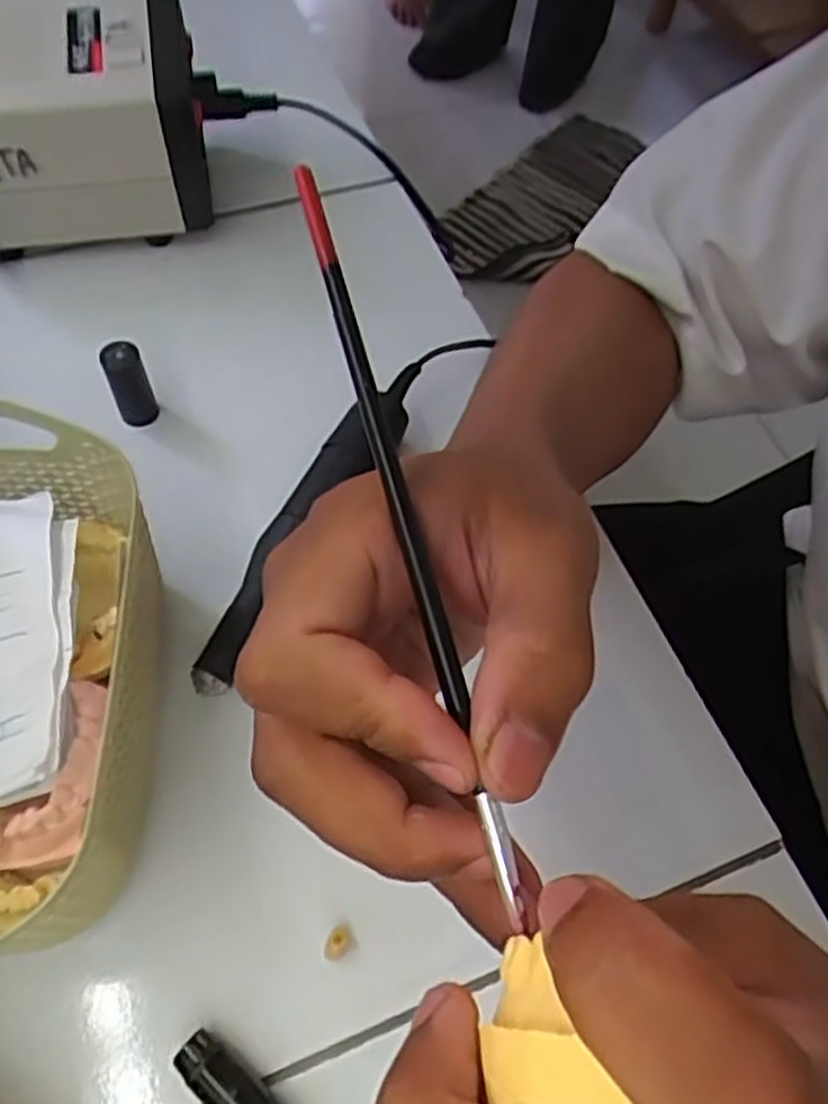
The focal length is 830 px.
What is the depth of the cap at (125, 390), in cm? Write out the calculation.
Edge pixels: (113, 341), (146, 426)
Actual size across the line of sight ≈ 4.1 cm
Apparent size = √((146 − 113)² + (426 − 341)²) = 91 px
Depth = focal length × actual size / apparent size = 830 × 4.1 / 91 = 37.4 cm
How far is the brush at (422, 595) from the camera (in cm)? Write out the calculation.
Edge pixels: (298, 164), (526, 932)
Actual size across the line of sight ≈ 17.1 cm
Apparent size = √((526 − 298)² + (932 − 164)²) = 801 px
Depth = focal length × actual size / apparent size = 830 × 17.1 / 801 = 17.7 cm
